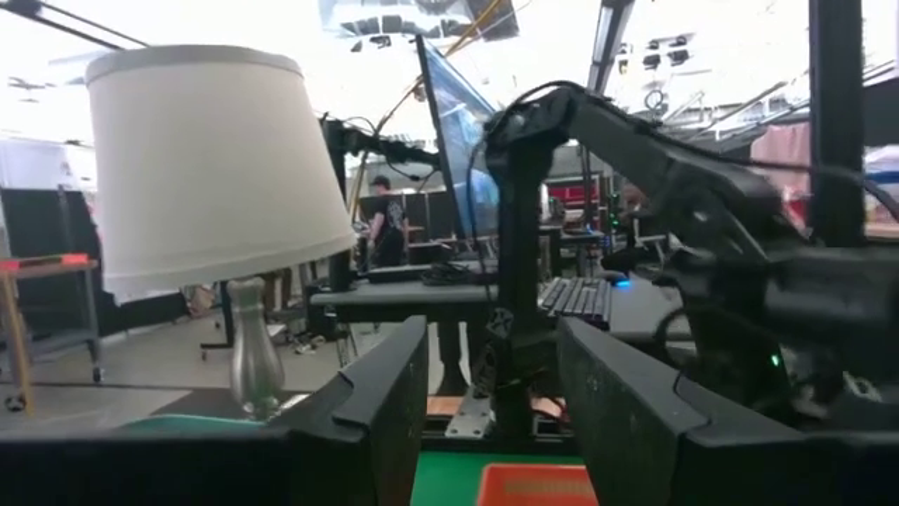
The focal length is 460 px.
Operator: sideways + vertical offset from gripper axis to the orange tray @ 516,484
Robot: 50 millimeters right, 307 millimeters down
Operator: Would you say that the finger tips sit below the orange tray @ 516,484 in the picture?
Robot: no
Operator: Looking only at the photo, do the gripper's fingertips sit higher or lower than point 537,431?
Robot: higher
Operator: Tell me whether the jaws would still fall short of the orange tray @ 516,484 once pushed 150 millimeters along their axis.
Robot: yes
